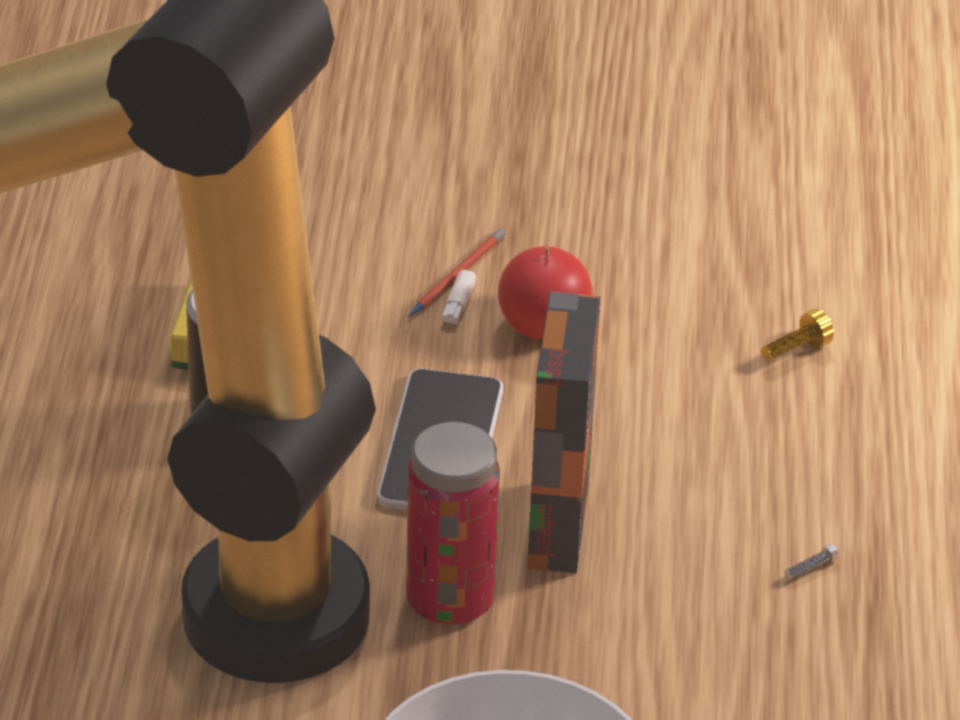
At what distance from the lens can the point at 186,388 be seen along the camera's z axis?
251.8 cm

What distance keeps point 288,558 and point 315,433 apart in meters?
0.109

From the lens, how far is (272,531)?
7.219ft

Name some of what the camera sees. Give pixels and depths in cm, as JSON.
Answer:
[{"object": "pen", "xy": [456, 271], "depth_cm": 261.8}, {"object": "bolt", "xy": [813, 561], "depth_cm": 238.3}]

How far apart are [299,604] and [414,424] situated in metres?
0.242

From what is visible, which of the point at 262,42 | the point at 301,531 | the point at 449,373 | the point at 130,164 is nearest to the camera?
the point at 262,42

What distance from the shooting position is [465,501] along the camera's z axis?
225.6 cm

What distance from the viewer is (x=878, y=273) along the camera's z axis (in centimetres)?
264.0

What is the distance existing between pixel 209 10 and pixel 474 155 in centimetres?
75.9

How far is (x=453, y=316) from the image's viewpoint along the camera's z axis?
8.441 feet

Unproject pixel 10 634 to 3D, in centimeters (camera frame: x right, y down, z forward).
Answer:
(-32.2, 18.8, 232.1)

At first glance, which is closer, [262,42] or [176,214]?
[262,42]

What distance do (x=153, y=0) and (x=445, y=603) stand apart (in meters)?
0.789

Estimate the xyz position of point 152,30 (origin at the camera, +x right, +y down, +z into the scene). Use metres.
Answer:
(-0.193, -0.194, 1.991)

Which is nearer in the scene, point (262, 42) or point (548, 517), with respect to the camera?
point (262, 42)

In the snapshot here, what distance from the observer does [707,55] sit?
9.363 feet

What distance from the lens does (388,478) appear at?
2437 millimetres

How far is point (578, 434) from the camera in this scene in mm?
2293
